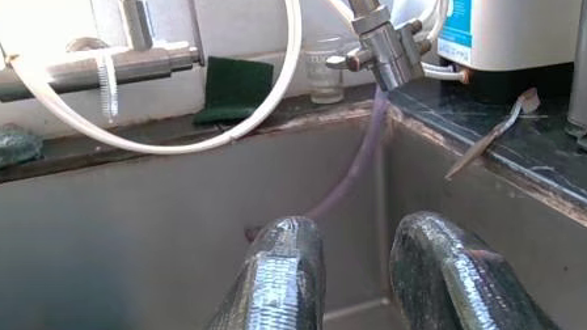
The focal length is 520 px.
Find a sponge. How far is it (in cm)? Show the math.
Location: (240, 85)
Edges: (206, 91), (265, 97)
Size in pixels = sqrt((265 - 206)**2 + (97 - 91)**2) = 59 px
Physical size ~ 5.6 cm
Distance = focal length * physical size / size in pixels = 520 * 5.6 / 59 = 49.4 cm
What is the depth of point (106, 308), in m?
0.493
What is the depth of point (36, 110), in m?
0.440
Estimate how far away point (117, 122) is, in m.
0.476
